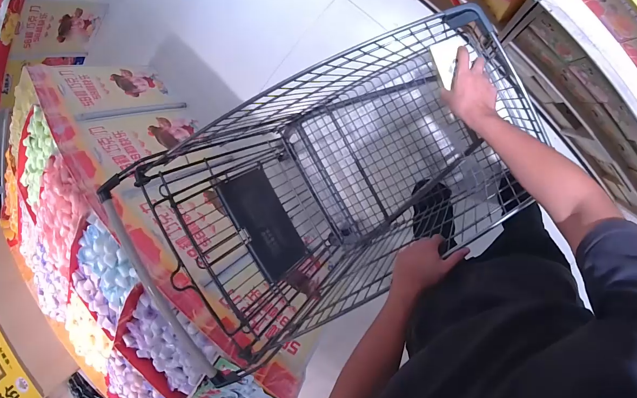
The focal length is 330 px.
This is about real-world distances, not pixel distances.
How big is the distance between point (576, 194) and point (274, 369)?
0.87 m

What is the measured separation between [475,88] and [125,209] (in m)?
1.01

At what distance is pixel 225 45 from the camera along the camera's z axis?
4.710 ft

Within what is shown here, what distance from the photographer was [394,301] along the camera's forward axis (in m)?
0.50

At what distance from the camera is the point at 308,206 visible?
0.95m

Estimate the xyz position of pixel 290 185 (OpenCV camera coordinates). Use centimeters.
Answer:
(-7.9, -3.8, 92.2)

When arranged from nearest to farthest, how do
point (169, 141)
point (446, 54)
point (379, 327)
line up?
1. point (379, 327)
2. point (446, 54)
3. point (169, 141)

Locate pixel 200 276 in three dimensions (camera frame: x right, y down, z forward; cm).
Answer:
(-37.9, 24.0, 98.4)

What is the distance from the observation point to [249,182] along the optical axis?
81.9 cm

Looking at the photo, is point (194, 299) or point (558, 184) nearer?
point (558, 184)

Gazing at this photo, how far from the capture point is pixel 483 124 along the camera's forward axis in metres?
0.45

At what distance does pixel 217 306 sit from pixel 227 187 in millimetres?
384

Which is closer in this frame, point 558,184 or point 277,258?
point 558,184

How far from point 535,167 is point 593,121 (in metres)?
0.55

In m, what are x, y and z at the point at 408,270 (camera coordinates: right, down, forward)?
(0.143, 0.117, 0.512)

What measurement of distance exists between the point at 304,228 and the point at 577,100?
81.8cm

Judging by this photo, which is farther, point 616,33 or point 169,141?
point 169,141

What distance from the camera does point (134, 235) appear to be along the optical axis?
2.943 ft

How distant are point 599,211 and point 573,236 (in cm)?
4.4

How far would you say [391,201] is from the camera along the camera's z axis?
0.91 metres

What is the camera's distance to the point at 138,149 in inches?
45.17

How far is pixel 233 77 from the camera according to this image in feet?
4.76

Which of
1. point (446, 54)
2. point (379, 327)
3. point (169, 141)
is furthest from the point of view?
point (169, 141)
